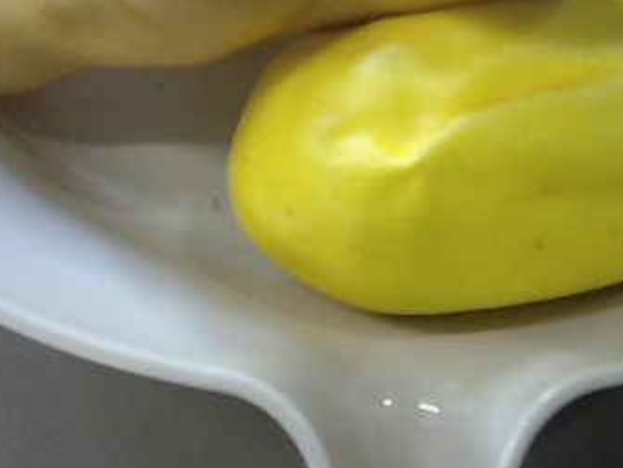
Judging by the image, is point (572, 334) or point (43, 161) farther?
point (43, 161)

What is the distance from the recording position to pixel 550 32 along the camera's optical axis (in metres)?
0.135

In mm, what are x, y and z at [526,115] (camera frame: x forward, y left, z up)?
(131, -33, 18)

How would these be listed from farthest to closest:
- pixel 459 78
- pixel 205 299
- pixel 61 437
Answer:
pixel 61 437
pixel 205 299
pixel 459 78

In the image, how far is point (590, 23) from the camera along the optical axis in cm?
13.7

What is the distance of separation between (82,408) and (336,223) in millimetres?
77

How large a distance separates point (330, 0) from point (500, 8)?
2.8 centimetres

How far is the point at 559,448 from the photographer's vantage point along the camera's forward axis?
18.5 cm

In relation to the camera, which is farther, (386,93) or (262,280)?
(262,280)

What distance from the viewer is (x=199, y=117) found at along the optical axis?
0.177m

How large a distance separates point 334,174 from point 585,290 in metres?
0.047

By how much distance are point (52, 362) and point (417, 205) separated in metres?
0.090

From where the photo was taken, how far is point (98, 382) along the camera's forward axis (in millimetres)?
179

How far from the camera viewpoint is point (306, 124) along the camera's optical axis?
0.138m

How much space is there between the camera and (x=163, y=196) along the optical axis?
0.177 m

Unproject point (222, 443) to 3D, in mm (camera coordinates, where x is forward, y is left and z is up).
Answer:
(181, 19, -44)

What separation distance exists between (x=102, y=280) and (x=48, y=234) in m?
0.015

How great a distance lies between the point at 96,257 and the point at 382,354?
0.181ft

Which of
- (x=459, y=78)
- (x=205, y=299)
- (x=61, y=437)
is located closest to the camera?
(x=459, y=78)

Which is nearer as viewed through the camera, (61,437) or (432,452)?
(432,452)

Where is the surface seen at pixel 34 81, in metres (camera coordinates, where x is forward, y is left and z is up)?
(0.165, 0.052, 0.029)

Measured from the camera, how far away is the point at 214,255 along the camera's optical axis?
169 millimetres

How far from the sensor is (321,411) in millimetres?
137
